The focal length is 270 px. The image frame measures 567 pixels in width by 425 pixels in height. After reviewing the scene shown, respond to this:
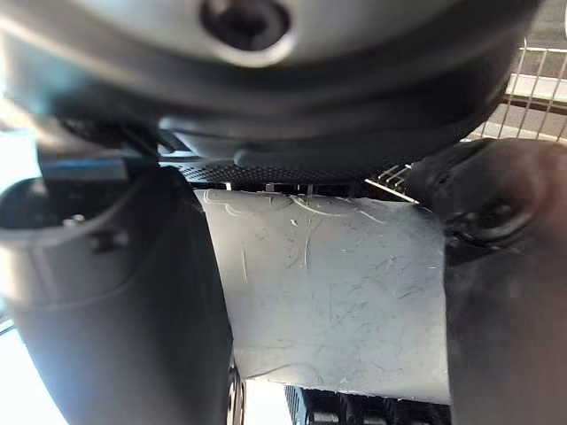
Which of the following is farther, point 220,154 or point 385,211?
point 385,211

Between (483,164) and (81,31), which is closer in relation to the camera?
(81,31)

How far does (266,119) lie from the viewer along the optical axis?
2.04 inches

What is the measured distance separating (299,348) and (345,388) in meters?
0.019

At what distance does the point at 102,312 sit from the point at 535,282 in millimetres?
93

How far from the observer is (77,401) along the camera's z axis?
0.160 ft

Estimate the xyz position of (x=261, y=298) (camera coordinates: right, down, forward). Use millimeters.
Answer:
(-6, 24, 83)

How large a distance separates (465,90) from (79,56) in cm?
6.6

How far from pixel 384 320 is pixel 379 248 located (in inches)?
0.88

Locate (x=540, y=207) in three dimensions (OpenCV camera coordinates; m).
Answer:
(0.064, -0.004, 0.066)

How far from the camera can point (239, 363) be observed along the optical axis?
0.083m

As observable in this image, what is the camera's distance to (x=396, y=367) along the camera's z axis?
0.271 ft

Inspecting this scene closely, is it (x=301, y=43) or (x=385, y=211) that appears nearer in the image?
(x=301, y=43)

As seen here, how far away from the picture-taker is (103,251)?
0.043 meters

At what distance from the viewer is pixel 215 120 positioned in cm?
5.1

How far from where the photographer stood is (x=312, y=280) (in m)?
0.083

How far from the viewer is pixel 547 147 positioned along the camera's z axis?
6.9 cm

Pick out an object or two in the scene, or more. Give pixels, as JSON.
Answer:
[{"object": "scratched cup", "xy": [328, 292]}]
